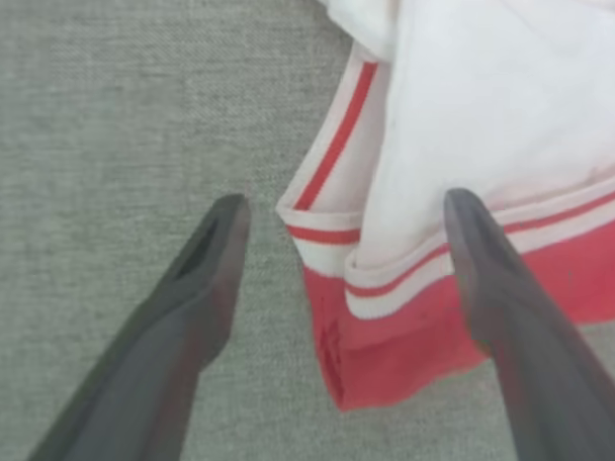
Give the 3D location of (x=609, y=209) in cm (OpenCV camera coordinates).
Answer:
(7.9, -0.5, 12.2)

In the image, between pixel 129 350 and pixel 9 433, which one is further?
pixel 9 433

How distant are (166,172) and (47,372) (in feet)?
0.185

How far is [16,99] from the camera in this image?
0.128 m

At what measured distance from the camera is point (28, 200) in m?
0.129

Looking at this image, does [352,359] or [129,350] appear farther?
[352,359]

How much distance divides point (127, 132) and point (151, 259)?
32 mm

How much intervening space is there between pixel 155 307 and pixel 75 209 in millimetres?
66

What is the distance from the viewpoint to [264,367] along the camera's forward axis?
138mm

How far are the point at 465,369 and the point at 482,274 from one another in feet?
0.223

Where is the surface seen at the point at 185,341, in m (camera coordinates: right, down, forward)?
(-0.017, 0.015, 0.074)

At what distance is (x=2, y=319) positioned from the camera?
13.1 cm

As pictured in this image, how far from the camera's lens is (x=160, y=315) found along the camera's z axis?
0.246ft

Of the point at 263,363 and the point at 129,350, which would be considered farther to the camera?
the point at 263,363

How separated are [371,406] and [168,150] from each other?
8.7 cm

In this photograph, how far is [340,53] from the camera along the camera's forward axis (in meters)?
0.131

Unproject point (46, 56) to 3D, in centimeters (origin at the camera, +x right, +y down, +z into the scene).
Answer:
(-6.5, -4.4, 12.8)

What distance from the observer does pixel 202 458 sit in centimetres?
13.9

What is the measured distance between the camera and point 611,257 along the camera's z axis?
0.130 meters

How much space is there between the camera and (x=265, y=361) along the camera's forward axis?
0.137 m
